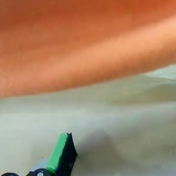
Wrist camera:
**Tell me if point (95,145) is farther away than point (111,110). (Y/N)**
N

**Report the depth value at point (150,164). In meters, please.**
0.223 metres

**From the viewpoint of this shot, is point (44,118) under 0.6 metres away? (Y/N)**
Y

